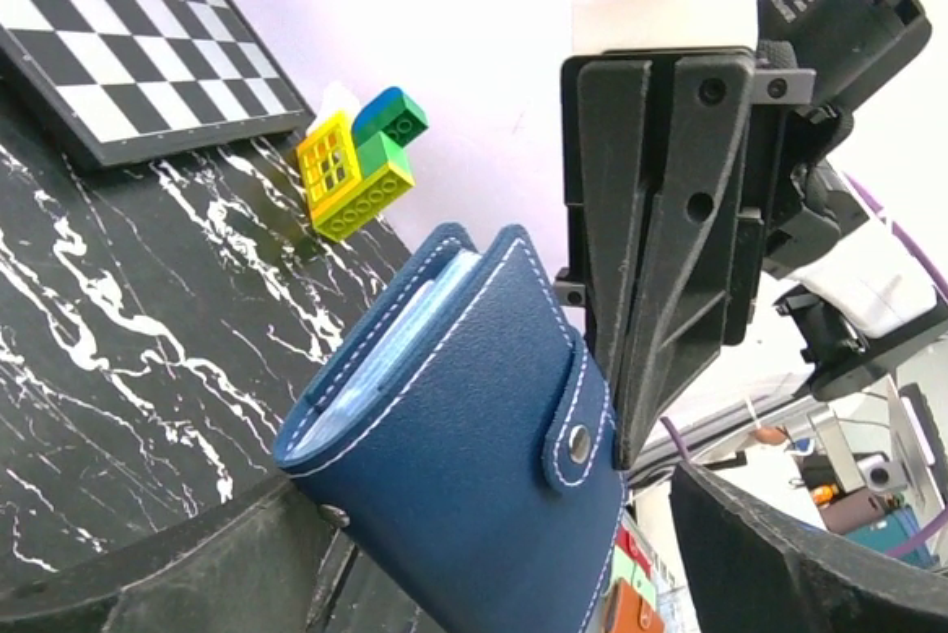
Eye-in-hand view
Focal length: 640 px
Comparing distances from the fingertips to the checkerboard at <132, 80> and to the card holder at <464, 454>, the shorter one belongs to the card holder.
